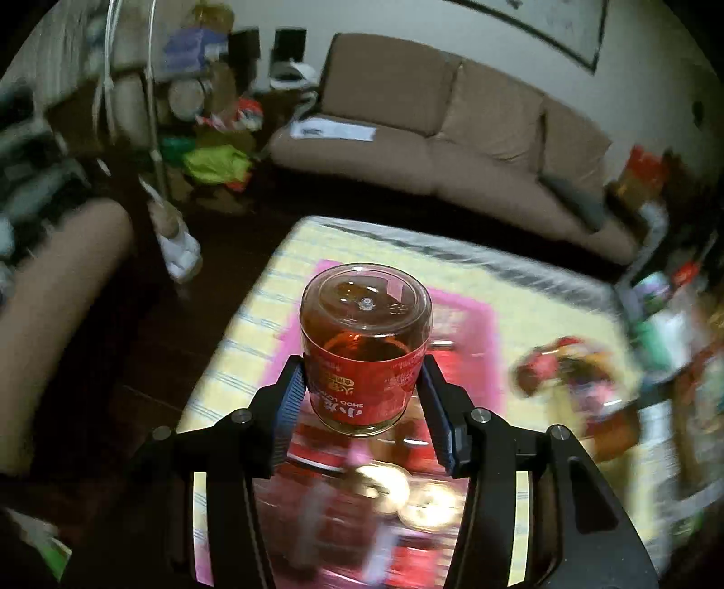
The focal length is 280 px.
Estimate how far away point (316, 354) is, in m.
0.095
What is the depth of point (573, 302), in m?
0.479
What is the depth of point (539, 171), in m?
1.183
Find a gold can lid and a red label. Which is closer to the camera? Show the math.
Gold can lid: at (380, 481), depth ≈ 18.3 cm
Red label: at (348, 391), depth ≈ 9.5 cm
Compare the depths: 9.5 < 18.3
Answer: red label
